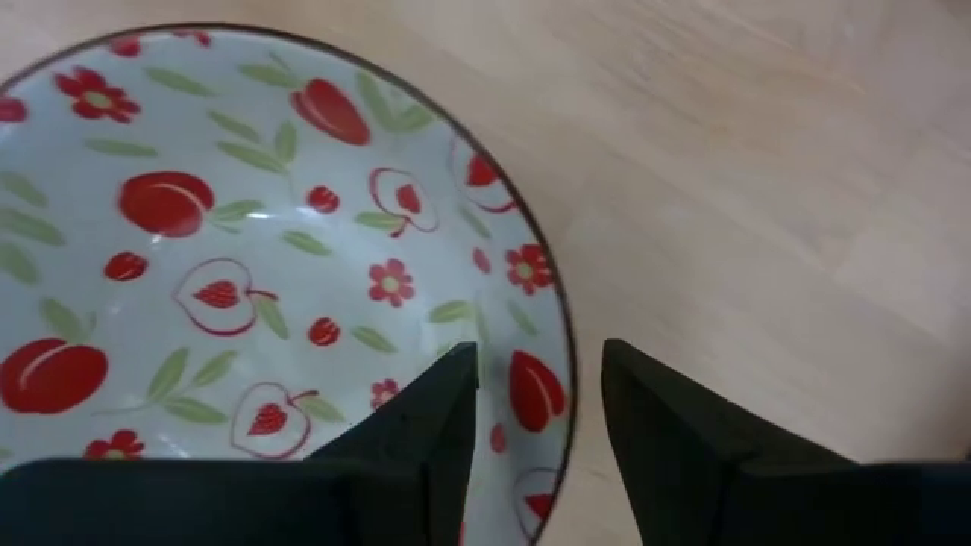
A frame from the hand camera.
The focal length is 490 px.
For the TCP to reach the bowl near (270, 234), what translation is needed in the TCP frame (centimetres)? Don't use digits.
Left by six centimetres, up by two centimetres and forward by two centimetres
